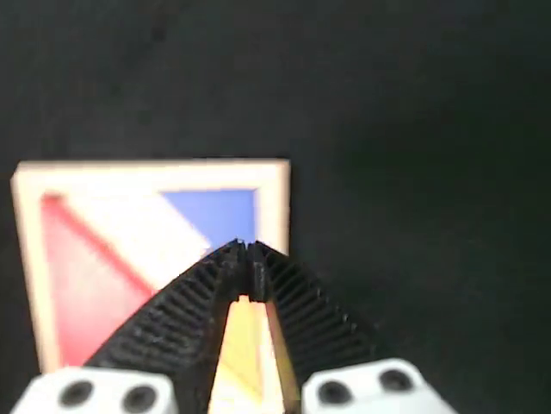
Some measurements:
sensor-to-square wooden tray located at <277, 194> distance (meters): 0.17
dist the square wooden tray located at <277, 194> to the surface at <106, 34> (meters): 0.10
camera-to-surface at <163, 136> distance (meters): 0.17
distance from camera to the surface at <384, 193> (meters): 0.17
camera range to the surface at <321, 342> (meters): 0.09
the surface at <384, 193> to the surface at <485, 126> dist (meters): 0.05
